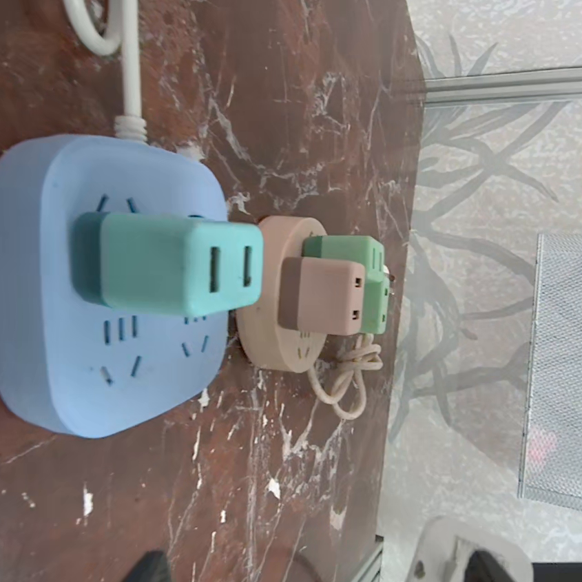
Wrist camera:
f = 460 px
Moving the plug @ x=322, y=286 and the blue power strip only sideways so that one eclipses the other as seen from the camera, which gets eclipsed, the blue power strip or the plug?
=> The plug.
If the image were flipped only top to bottom, which side of the blue power strip would the beige round socket be on, left or right?
=> Right.
If the robot kept only the right half of the image, would the blue power strip still be visible?
=> No.
With view-space z negative in front of the camera, would the blue power strip or the plug have a z of greater magnitude? Answer the blue power strip or the plug.
=> The plug.
